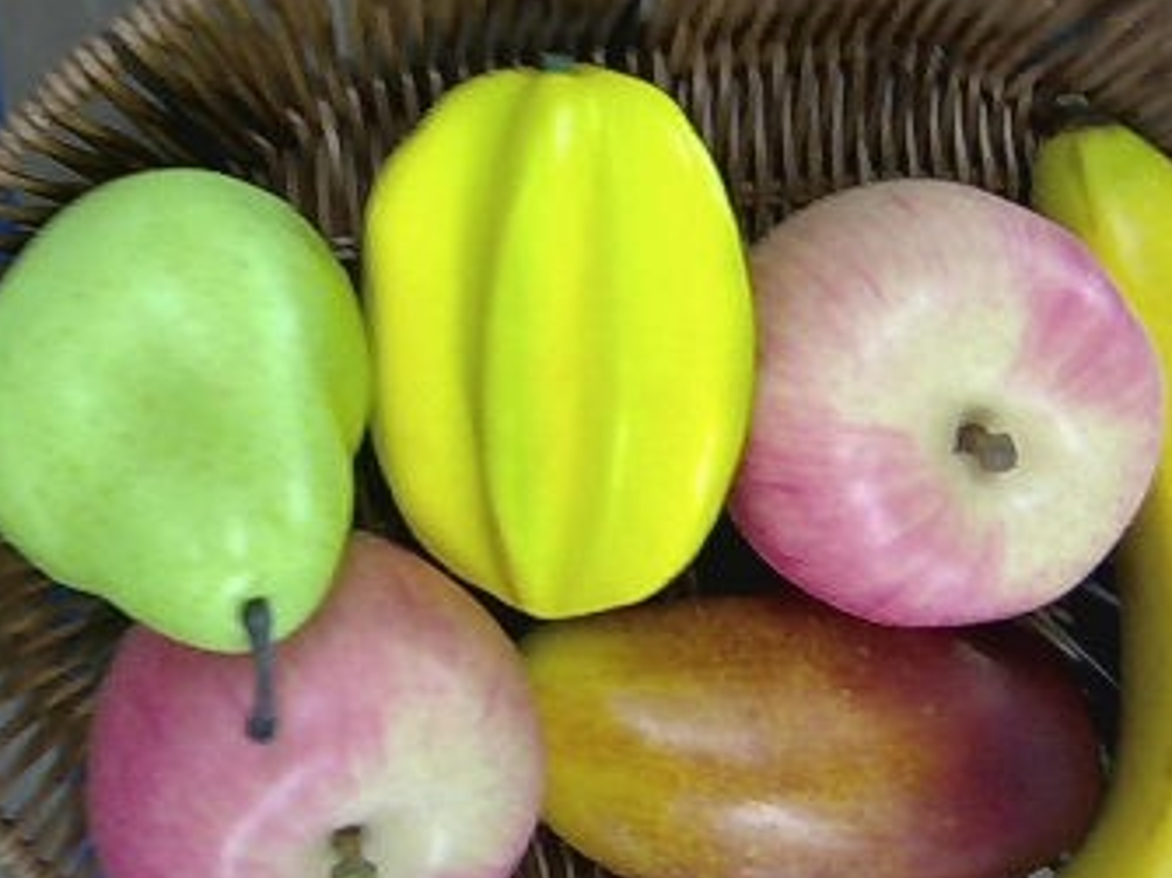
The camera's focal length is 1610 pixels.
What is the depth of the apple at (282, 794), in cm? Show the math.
Physical size ≈ 8.1 cm
Opposite edges: (101, 869), (525, 694)
Apparent size = sqrt((525 - 101)^2 + (869 - 694)^2) = 459 px
Depth = focal length * physical size / apparent size = 1610 * 8.1 / 459 = 28.4 cm
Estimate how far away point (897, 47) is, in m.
0.326
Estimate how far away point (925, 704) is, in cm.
30.2
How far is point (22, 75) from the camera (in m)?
0.319
